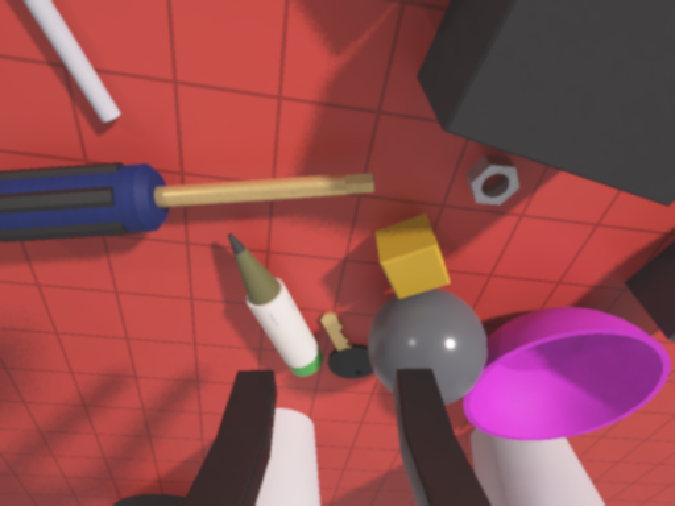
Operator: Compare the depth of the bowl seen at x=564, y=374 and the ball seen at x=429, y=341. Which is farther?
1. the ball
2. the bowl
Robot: 2
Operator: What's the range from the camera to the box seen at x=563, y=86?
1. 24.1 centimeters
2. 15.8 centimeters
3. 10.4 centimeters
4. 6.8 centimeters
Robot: 3
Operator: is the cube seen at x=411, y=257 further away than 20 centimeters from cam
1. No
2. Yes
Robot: 1
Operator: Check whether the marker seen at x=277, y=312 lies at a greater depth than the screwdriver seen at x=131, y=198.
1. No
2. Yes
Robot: 2
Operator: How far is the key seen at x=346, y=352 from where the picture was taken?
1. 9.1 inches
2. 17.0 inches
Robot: 1
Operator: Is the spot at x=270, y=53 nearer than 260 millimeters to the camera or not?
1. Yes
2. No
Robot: 1
